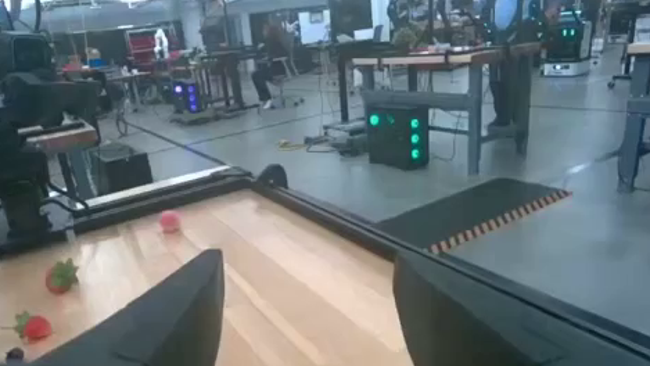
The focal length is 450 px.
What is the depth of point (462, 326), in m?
0.074
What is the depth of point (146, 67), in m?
4.619
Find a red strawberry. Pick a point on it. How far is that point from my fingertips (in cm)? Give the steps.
Where the fingertips would meet: at (318, 279), depth ≈ 10.9 cm
Red strawberry: at (33, 326), depth ≈ 44.7 cm
Forward = object depth − fingertip depth = 44.7 − 10.9 = 33.8 cm
Right of the fingertips ≈ -24.9 cm
Down from the fingertips ≈ 10.5 cm
Total distance = √(forward² + right² + down²) = √(33.8² + (-24.9)² + 10.5²) = 43.3 cm
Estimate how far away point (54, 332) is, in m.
0.457
